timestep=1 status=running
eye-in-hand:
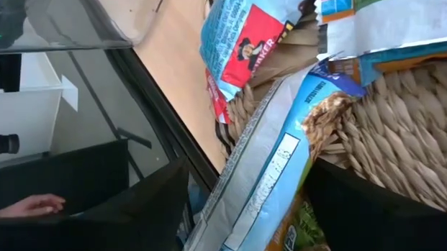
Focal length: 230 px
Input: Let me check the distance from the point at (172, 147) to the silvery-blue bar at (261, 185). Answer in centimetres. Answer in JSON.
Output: {"value_cm": 9.8}
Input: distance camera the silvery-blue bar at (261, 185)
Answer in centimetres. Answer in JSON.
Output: {"value_cm": 7.7}
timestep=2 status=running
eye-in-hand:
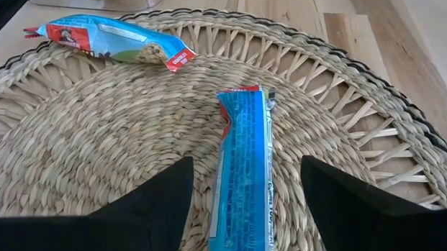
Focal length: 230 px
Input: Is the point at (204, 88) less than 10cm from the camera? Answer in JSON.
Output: {"value": false}
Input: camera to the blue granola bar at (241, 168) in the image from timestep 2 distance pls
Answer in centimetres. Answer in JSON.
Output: {"value_cm": 12.0}
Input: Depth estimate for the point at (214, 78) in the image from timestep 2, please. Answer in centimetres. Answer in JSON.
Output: {"value_cm": 18.7}
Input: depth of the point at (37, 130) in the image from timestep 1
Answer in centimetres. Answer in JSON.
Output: {"value_cm": 251.0}
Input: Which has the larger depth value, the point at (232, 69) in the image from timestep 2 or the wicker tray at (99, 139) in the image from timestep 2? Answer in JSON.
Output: {"value": "point at (232, 69) in the image from timestep 2"}
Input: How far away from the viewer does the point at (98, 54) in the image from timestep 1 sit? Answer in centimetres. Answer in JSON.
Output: {"value_cm": 20.4}
